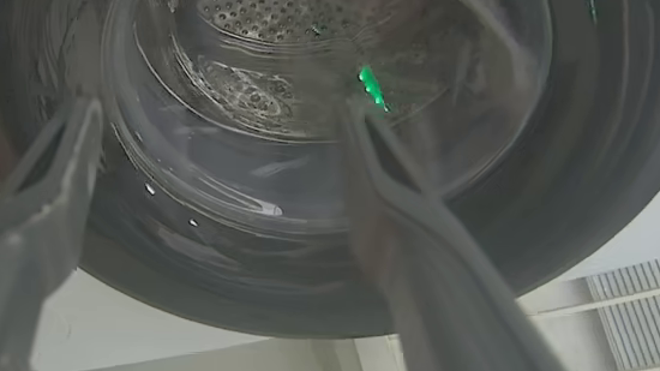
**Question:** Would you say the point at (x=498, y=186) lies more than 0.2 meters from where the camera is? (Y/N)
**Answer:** Y

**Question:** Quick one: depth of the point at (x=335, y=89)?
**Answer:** Approximately 48.4 centimeters.

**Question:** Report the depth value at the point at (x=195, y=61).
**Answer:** About 45.2 centimeters from the camera.

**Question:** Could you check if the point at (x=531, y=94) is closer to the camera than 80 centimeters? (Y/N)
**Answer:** Y

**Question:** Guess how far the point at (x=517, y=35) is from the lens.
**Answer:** 40.9 centimeters or so.

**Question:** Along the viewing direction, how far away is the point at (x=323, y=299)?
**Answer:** Somewhere near 52.6 centimeters.

